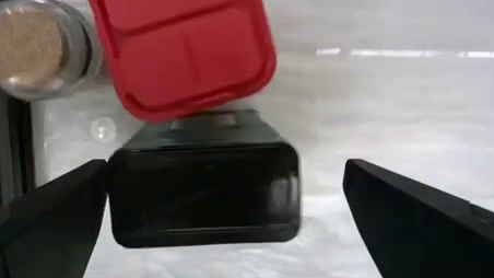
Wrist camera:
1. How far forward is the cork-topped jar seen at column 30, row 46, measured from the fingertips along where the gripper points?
That'd be 0.032 metres.
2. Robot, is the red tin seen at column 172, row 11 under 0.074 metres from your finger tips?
yes
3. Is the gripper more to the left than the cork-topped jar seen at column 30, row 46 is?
no
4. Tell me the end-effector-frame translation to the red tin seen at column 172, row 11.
The gripper should go 0.017 metres to the left, 0.048 metres up and 0.007 metres forward.
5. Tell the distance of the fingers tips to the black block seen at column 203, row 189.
I'd put it at 0.011 metres.
